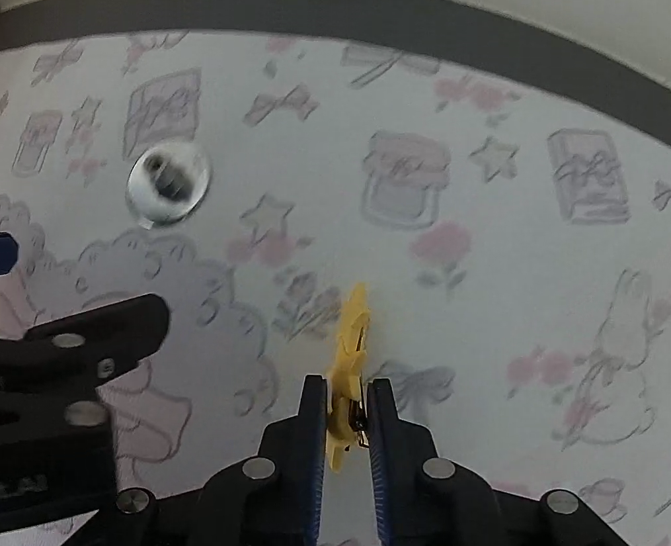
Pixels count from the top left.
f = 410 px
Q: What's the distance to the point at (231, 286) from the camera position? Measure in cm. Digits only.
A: 13.6
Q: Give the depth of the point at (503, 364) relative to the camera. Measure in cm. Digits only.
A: 12.0
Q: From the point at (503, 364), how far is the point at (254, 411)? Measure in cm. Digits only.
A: 8.3
